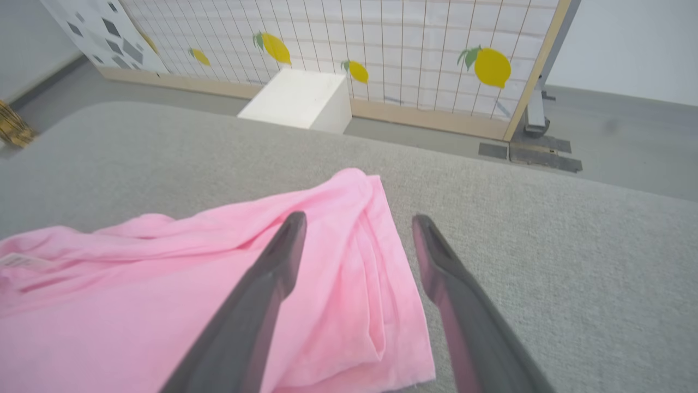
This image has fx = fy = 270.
camera to the spot at pixel (277,72) distance pls
Options: 85.1cm | 152.9cm | 274.4cm | 47.4cm
Answer:
85.1cm
From the viewpoint of this shot, is the spot at pixel (413,178) under 20cm away?
Options: Yes | No
Answer:
No
Which would the camera see as farther away: the spot at pixel (620,126) or the spot at pixel (585,221)?
Options: the spot at pixel (585,221) | the spot at pixel (620,126)
Answer:
the spot at pixel (620,126)
Could you estimate how far the spot at pixel (157,37) is from the camera?
Options: 320.5cm | 91.8cm | 171.5cm
Answer:
91.8cm
Is the spot at pixel (645,155) more than 30cm from where the picture was taken?
Options: No | Yes
Answer:
Yes
Estimate the distance between the camera and the spot at pixel (584,267).
Options: 18.1cm | 8.9cm
Answer:
18.1cm
